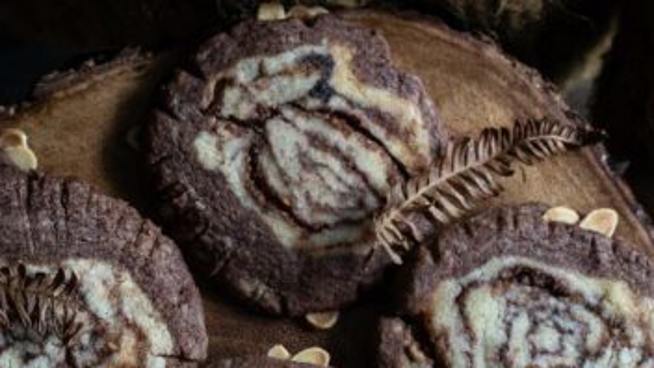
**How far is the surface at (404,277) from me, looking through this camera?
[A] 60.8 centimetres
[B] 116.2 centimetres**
A

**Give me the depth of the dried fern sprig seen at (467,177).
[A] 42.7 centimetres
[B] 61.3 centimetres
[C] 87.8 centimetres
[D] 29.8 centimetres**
B

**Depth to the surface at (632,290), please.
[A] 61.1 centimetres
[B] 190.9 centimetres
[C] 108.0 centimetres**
A

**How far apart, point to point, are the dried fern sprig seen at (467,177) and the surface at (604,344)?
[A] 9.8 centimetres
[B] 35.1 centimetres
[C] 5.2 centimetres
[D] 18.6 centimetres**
C

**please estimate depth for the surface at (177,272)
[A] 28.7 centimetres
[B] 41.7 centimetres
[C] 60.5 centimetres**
C

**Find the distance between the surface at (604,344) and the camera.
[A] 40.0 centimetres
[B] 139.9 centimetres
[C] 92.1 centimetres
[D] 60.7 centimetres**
D

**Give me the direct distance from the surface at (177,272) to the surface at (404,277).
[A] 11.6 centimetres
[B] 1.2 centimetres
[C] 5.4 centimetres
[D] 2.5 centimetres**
C

